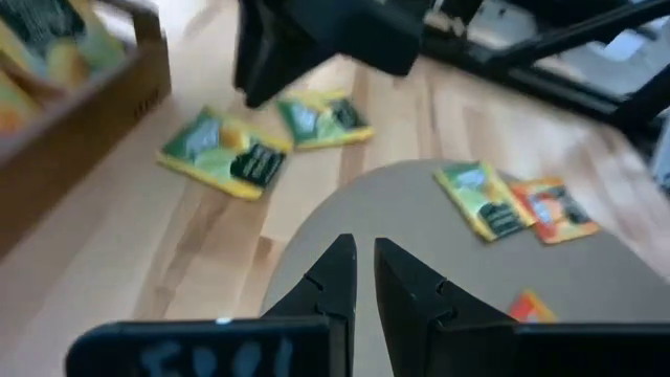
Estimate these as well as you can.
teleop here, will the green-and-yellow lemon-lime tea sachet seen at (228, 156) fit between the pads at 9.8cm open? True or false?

true

